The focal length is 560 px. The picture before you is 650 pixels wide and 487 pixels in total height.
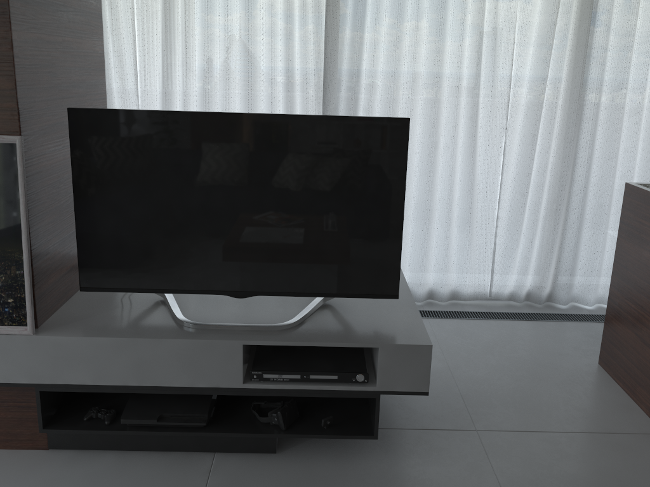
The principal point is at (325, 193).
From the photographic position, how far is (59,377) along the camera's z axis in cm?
201

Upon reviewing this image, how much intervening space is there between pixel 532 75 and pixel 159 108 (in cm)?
224

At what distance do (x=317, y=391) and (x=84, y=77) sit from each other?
160 centimetres

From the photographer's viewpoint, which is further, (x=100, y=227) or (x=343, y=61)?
(x=343, y=61)

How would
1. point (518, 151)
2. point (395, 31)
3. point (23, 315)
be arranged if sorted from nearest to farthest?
point (23, 315), point (395, 31), point (518, 151)

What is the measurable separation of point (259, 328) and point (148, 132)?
2.70 ft

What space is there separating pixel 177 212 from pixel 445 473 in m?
1.39

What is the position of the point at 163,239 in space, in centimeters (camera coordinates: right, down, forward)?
(-61, 17, 212)

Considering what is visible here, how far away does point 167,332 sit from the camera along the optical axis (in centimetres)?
203

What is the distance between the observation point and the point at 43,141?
2033 millimetres

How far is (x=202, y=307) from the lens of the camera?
2.25 metres

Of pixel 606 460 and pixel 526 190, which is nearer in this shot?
pixel 606 460

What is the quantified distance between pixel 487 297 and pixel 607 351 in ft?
2.89

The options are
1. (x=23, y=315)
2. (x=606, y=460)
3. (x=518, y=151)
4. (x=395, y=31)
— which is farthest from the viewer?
(x=518, y=151)

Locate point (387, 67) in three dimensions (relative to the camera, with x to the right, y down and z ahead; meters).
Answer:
(0.37, -0.74, 3.29)

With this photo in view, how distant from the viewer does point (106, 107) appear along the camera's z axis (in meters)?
2.63

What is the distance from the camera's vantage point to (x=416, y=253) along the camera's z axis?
3.54 meters

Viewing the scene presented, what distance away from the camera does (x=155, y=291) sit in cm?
216

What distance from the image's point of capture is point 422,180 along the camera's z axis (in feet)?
11.3

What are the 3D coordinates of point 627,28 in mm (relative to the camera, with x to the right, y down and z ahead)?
(1739, -952, 3224)

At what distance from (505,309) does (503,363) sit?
0.70 metres

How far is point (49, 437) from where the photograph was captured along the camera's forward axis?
6.98 feet

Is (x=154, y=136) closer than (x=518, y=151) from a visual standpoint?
Yes
